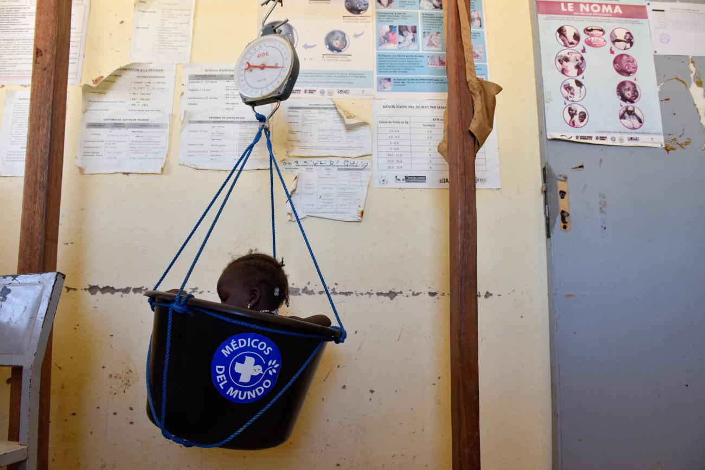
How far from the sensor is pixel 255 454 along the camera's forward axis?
1.26 meters

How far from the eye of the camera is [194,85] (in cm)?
140

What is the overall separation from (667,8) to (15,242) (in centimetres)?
230

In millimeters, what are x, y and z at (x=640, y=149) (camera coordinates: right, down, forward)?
(940, -280, 1377)

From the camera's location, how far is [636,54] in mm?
1430

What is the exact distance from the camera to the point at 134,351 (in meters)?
1.29

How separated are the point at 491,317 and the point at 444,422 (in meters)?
0.35

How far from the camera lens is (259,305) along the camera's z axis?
1.01 meters

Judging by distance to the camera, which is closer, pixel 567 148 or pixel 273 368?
pixel 273 368

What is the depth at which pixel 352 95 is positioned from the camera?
1.41 metres

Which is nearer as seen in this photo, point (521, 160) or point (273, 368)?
point (273, 368)

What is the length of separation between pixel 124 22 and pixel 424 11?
102cm

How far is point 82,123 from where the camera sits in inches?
54.2

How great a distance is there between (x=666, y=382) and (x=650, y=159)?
0.70 metres

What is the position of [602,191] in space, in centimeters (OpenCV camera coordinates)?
(80, -14, 136)

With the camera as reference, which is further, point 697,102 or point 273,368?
point 697,102

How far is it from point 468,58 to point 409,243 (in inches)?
22.4

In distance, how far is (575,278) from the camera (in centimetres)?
132

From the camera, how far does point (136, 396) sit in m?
1.27

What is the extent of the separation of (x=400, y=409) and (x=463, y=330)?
0.37m

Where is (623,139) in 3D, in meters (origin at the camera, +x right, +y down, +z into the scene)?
(0.88, -0.31, 1.37)
